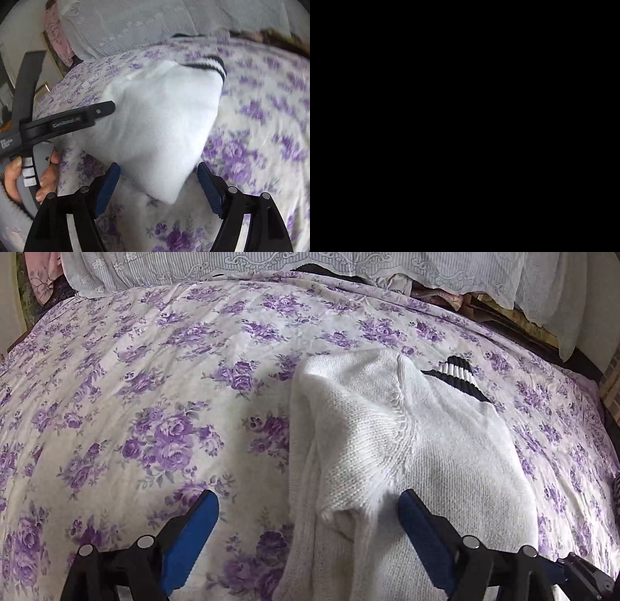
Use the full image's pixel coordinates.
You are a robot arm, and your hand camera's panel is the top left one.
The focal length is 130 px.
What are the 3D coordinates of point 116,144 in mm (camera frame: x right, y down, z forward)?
(-38, 18, 120)

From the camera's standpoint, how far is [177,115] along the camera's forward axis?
0.362ft

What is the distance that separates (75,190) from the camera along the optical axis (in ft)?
0.417

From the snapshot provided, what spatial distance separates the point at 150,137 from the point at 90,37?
0.962 metres

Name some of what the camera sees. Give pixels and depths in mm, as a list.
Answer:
- garment [158, 118]: 111 mm

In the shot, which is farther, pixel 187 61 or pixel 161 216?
pixel 187 61

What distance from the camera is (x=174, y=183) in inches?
3.60

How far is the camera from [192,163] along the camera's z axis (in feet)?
0.326

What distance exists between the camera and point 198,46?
1.136 ft

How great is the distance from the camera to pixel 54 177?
0.136 metres

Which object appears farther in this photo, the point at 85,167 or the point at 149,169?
the point at 85,167

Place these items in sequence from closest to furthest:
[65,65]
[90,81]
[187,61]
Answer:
[187,61], [90,81], [65,65]

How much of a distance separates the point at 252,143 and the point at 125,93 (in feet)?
0.527

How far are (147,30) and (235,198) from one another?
73.3cm

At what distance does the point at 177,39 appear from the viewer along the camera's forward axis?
43.4 centimetres

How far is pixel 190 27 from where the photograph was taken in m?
0.444

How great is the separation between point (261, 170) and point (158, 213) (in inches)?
3.86

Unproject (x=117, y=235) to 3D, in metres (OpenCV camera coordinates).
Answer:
(-0.033, 0.092, 0.074)
